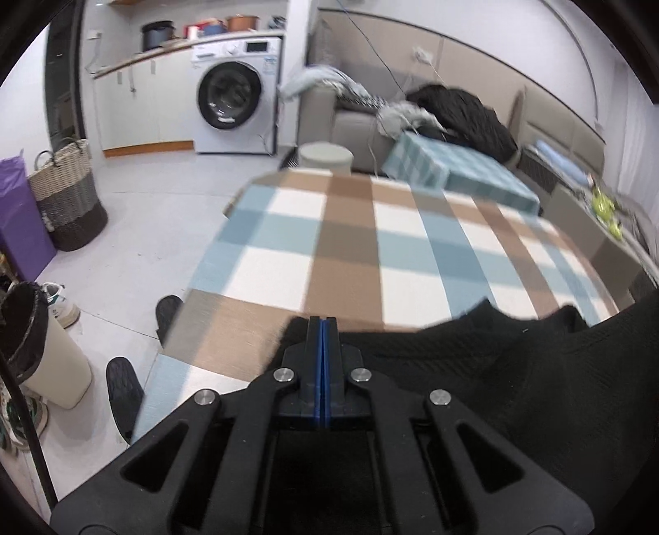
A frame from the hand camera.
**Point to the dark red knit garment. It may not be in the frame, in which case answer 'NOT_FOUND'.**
NOT_FOUND

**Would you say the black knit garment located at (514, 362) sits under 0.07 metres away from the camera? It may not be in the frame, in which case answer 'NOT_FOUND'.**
No.

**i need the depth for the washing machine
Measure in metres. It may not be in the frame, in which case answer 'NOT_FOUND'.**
1.513 metres.

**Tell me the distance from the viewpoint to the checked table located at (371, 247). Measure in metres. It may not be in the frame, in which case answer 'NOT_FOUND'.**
0.283 metres.

